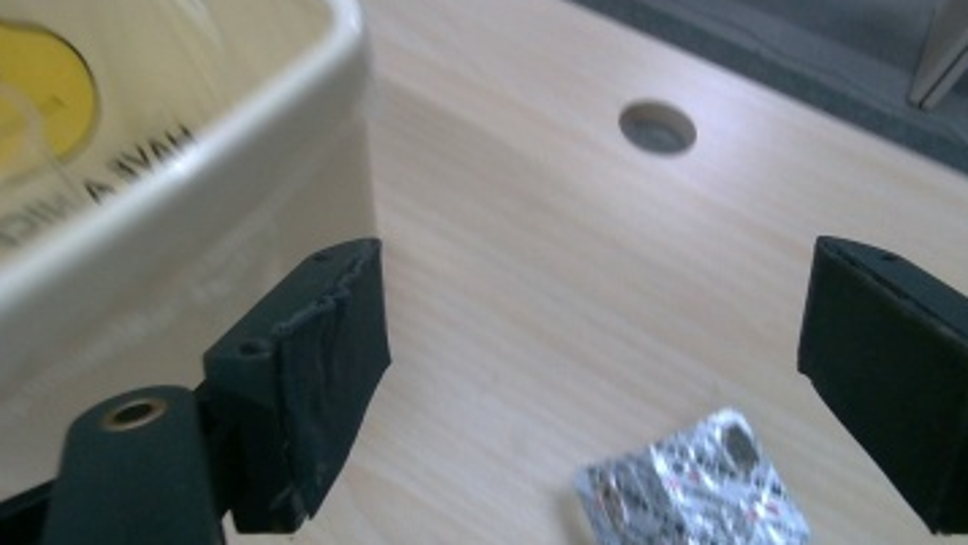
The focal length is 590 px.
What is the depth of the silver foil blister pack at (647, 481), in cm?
23.8
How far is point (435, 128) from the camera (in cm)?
34.9
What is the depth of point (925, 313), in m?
0.071
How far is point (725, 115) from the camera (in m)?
0.386
